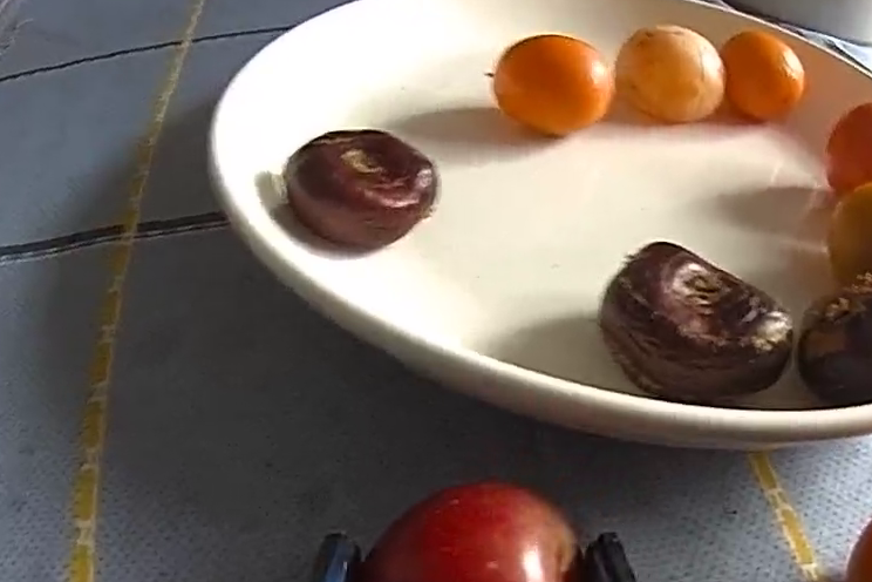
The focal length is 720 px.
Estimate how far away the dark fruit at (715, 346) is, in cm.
15.8
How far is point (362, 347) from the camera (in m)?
0.183
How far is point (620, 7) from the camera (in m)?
0.291
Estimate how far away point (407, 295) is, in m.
0.182
